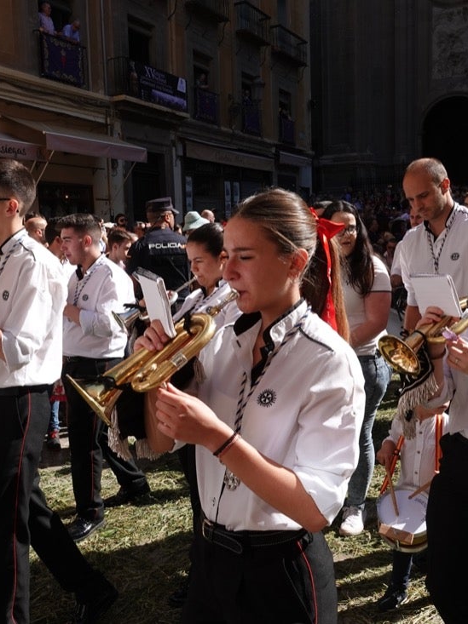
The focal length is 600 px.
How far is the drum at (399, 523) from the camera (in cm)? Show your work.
Opposite edges: (405, 486), (405, 552)
Real size ≈ 31.8 cm
Size in the image = 552 − 486 = 66 px
Distance from the camera = focal length × real size / size in the image = 600 × 31.8 / 66 = 289.1 cm
